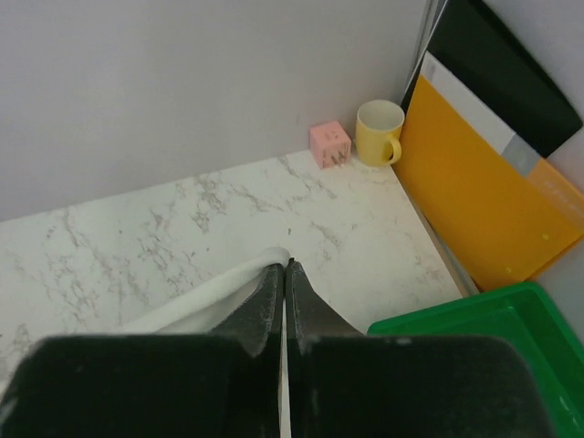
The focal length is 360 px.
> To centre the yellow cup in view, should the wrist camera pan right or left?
right
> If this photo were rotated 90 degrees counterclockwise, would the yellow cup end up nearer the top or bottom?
top
